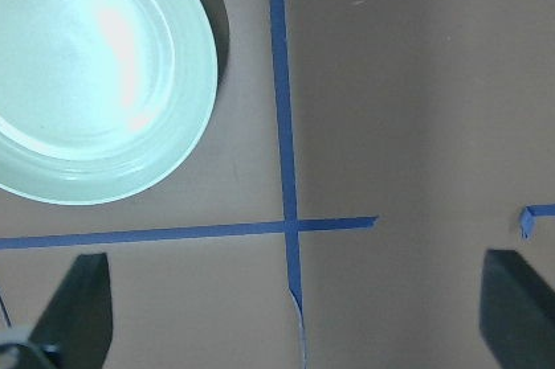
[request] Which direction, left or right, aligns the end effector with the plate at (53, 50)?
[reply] Left
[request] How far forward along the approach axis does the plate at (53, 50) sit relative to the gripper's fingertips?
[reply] Roughly 244 mm
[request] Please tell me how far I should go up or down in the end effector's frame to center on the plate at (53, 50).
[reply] Up by 30 mm
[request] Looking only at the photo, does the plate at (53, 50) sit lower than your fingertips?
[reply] No
